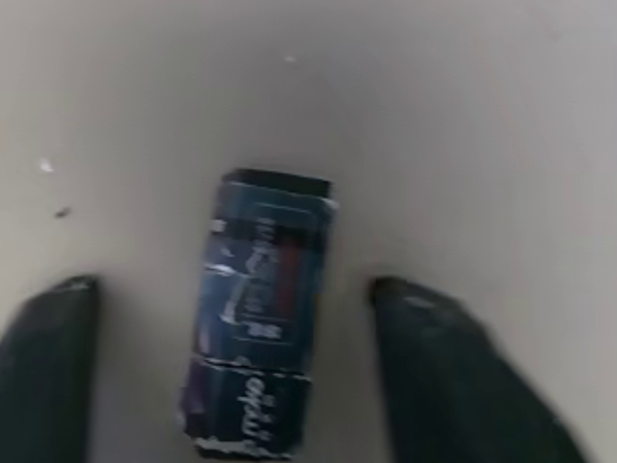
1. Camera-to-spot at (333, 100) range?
13.2 centimeters.
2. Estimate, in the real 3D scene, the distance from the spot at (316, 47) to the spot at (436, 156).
2.8 centimeters.
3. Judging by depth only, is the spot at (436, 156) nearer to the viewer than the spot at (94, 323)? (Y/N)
N.
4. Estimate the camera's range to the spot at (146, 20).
12.2 centimeters.
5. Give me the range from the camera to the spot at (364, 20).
13.4 centimeters.
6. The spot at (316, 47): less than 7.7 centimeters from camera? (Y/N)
N.
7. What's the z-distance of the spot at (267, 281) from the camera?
11.2 centimeters.
